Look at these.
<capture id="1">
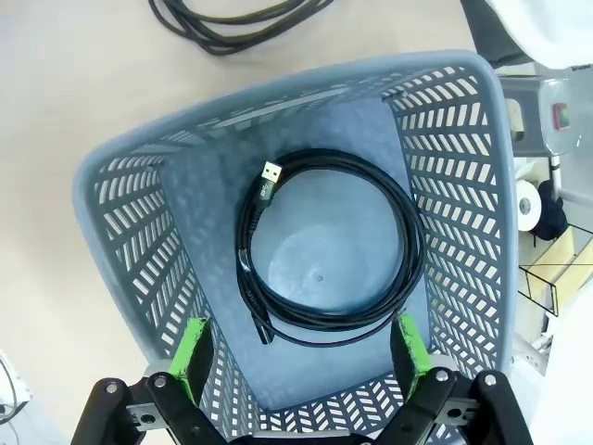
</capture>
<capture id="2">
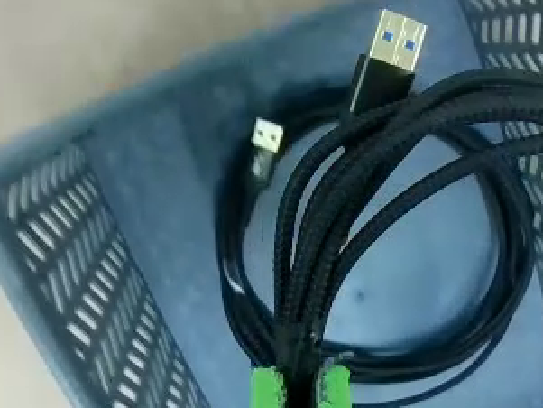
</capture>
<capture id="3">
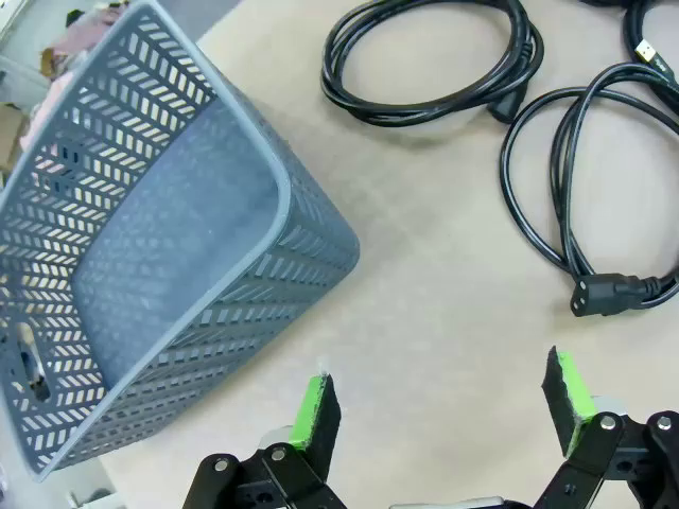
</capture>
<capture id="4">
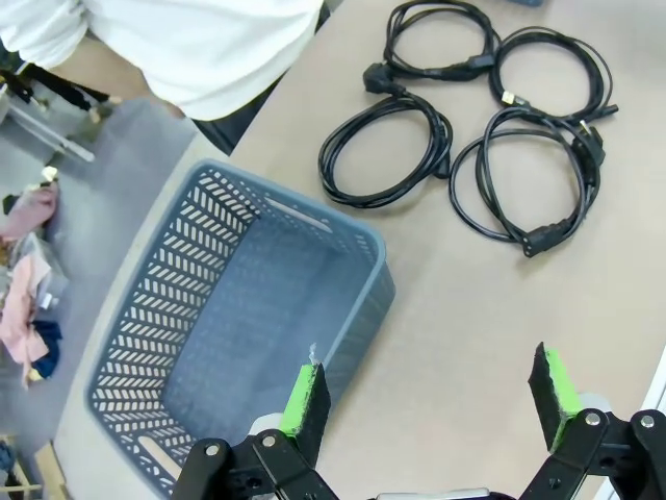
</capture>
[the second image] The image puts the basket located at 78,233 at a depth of 26.2cm.
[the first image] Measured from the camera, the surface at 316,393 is 33.6cm away.
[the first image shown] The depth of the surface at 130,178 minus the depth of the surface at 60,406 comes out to -11.4cm.
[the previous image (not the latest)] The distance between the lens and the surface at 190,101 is 29.3cm.
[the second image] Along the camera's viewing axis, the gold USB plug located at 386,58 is 14.5cm out.
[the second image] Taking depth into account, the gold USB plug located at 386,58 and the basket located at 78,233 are 16.4cm apart.
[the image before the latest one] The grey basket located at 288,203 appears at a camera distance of 13.1cm.
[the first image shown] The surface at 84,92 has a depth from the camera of 22.2cm.
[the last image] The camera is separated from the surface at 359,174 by 44.0cm.
